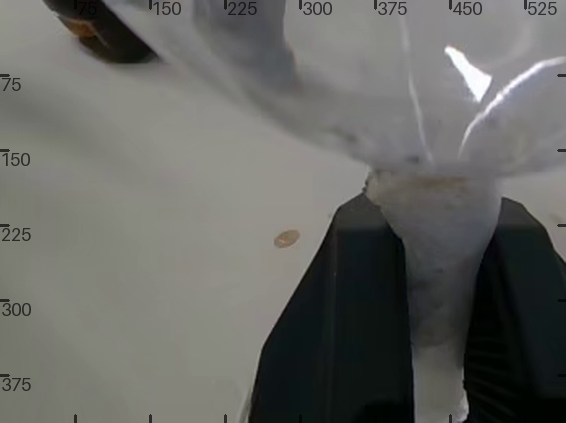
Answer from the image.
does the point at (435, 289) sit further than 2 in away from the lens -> yes
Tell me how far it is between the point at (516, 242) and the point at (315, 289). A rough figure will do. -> about 1 in
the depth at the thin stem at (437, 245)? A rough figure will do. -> about 3 in
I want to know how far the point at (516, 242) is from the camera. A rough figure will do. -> about 3 in
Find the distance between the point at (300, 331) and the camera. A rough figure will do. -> about 3 in
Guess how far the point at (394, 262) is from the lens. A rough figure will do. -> about 3 in
